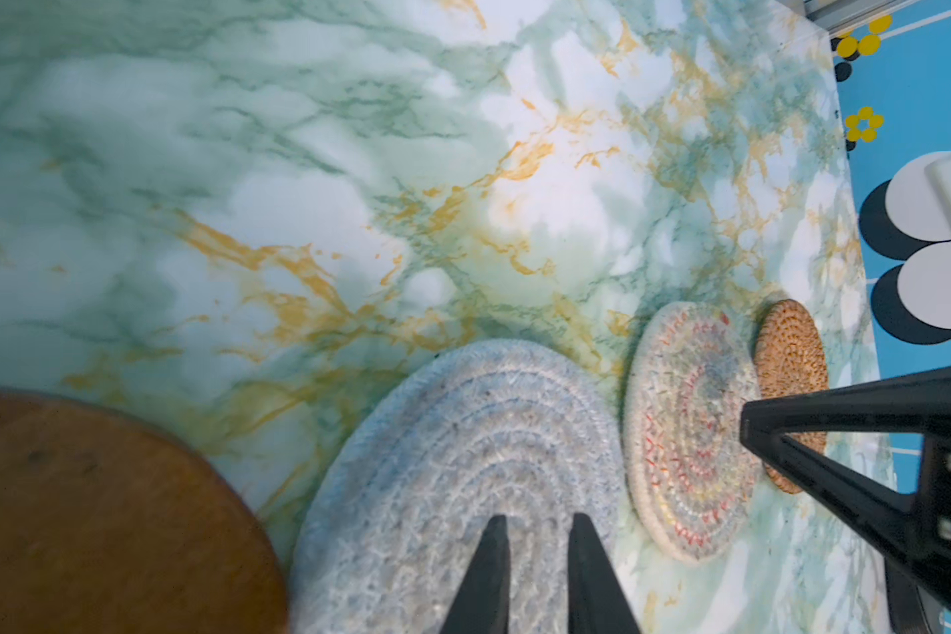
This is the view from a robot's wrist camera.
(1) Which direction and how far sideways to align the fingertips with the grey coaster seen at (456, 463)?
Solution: 1.9 cm to the left
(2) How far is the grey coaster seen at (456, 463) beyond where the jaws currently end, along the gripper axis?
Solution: approximately 2.3 cm
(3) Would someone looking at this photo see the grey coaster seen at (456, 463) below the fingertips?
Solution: no
